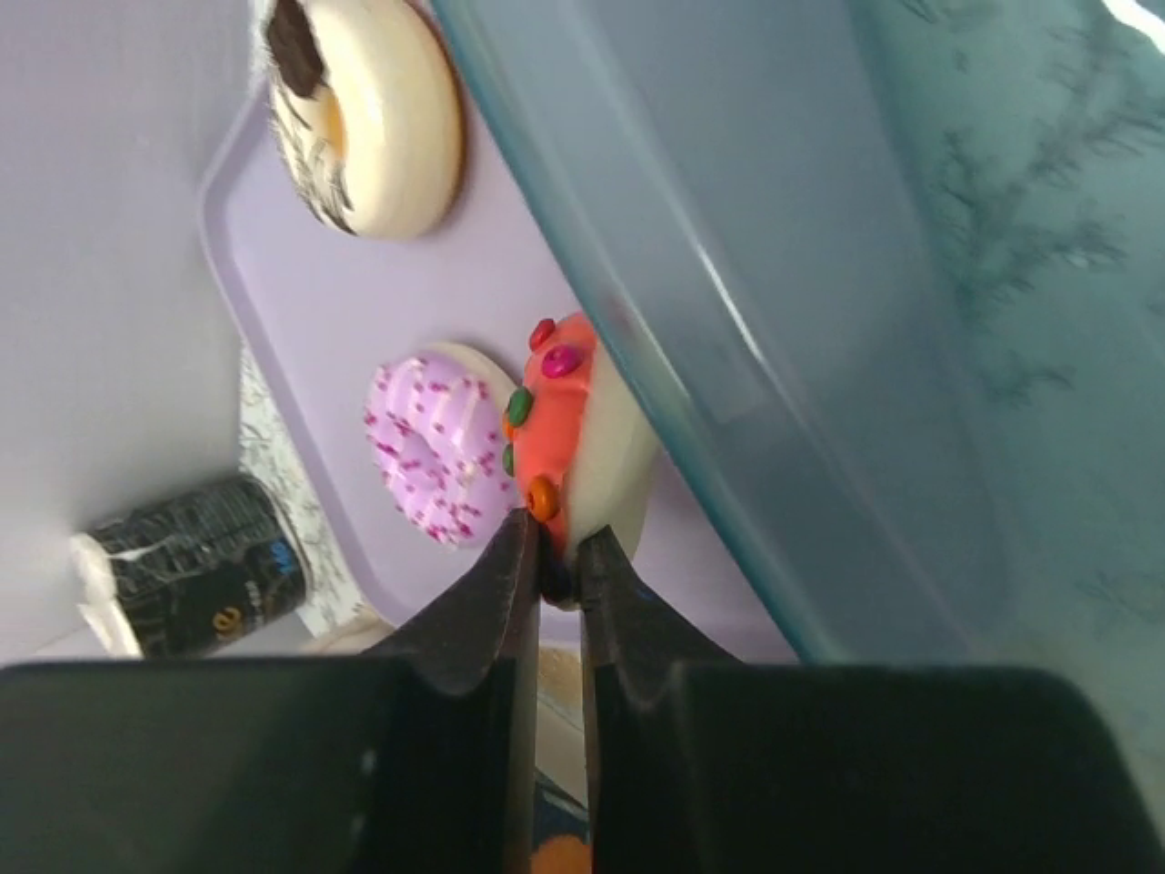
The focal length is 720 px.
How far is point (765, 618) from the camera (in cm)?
18.8
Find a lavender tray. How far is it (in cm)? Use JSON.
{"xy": [330, 304], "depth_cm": 29.2}
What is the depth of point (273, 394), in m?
0.349
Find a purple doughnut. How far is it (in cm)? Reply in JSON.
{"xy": [430, 414], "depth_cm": 21.0}
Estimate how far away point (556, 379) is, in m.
0.139
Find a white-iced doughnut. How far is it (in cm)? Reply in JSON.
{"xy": [366, 104], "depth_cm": 17.9}
